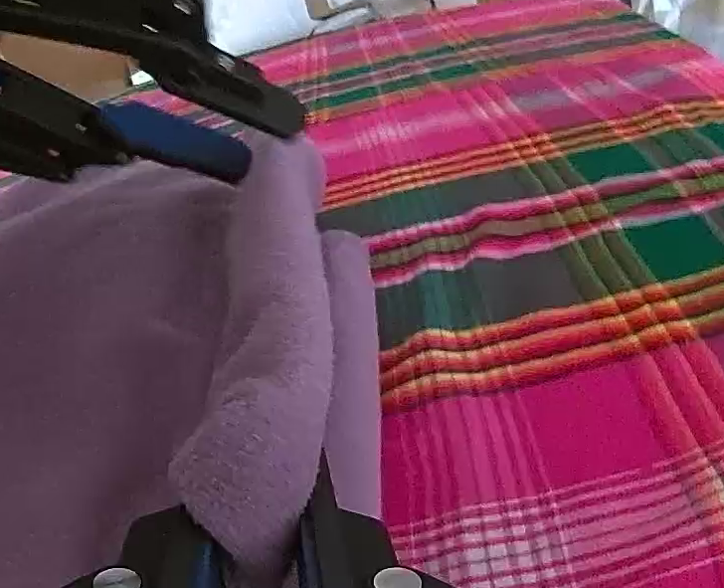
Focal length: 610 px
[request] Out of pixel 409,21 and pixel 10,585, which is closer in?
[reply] Pixel 10,585
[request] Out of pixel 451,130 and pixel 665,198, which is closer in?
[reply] Pixel 665,198
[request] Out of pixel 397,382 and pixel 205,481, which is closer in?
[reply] Pixel 205,481
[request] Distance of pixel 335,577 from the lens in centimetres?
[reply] 8.0 cm
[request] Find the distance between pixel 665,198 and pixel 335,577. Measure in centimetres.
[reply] 21.6 cm
